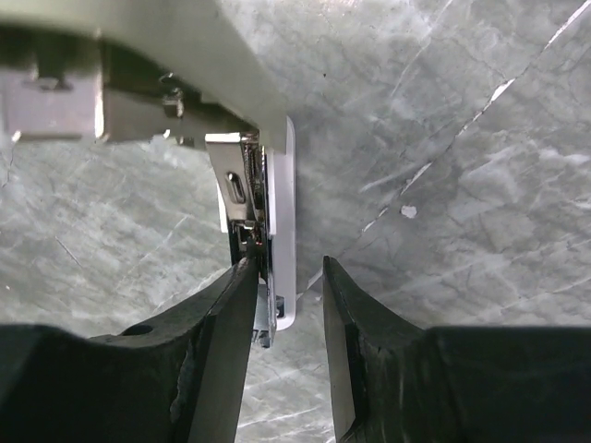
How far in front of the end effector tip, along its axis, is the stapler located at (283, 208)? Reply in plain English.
For the fingertips to be even with the stapler located at (283, 208), the arm must advance 1.5cm.
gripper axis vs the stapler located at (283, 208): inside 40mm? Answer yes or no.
Yes
